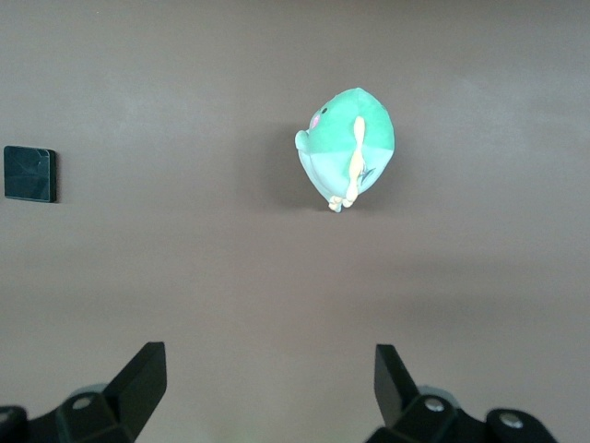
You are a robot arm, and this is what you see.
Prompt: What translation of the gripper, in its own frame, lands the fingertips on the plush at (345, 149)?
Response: Go 7 cm to the right, 11 cm up and 25 cm forward.

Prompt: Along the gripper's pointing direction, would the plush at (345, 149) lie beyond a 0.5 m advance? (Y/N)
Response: N.

